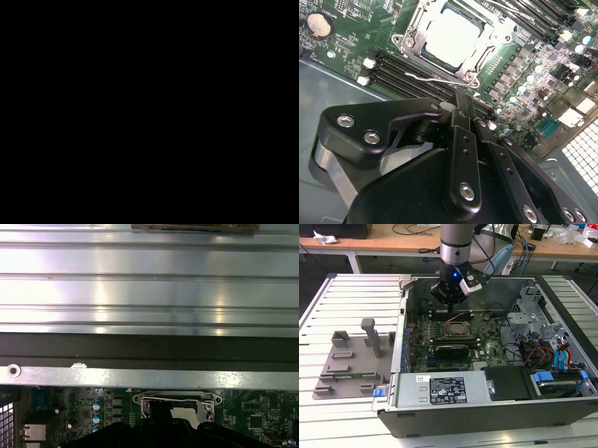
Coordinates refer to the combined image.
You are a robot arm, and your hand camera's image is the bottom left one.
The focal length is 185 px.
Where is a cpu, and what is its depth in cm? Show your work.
Position in the image: (180, 411)
Edges: (173, 408), (198, 420)
Size in pixels = √((198 - 173)² + (420 - 408)²) = 28 px
Real size ≈ 3.2 cm
Depth = focal length × real size / size in pixels = 185 × 3.2 / 28 = 21.1 cm
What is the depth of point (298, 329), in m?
0.223
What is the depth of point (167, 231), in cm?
22.9
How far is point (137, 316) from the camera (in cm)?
23.0
